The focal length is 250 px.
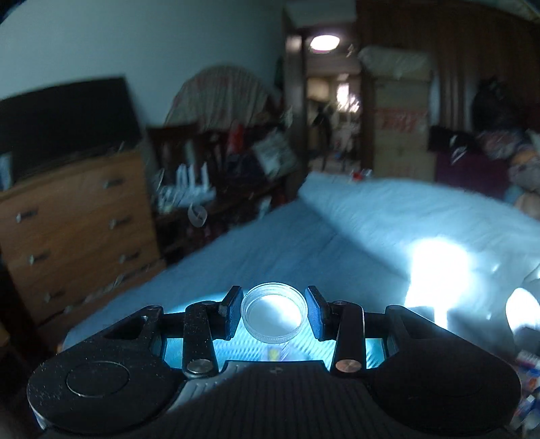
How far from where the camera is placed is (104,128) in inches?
43.74

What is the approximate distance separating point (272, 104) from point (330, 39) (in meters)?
1.220

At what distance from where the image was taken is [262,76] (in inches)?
89.59

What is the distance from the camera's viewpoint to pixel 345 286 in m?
0.630

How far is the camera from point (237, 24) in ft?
5.979

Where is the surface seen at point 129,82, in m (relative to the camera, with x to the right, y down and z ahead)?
(-0.991, -1.002, 1.272)

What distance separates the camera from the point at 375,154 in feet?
5.302

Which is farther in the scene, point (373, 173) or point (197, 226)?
point (373, 173)

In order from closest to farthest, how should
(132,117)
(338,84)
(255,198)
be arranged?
(132,117)
(255,198)
(338,84)

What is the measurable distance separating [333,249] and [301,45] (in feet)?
8.857

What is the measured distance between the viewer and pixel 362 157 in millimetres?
1913

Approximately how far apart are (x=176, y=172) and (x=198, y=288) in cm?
120.1

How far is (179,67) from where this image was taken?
154.1 centimetres

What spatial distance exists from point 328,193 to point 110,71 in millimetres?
1585

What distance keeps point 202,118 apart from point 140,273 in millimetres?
1291

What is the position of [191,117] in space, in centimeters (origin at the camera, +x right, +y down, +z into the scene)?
(-66.0, -88.1, 175.2)

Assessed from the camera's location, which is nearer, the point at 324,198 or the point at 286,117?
the point at 324,198

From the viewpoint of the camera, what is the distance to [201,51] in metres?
1.640

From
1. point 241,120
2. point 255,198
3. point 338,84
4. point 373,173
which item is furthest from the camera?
point 338,84

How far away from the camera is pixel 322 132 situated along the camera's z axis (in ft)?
14.689

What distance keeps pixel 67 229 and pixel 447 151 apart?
2.192m

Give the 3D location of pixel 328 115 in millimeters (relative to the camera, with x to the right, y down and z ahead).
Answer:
(972, -2125, 4243)

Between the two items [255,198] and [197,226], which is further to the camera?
[255,198]
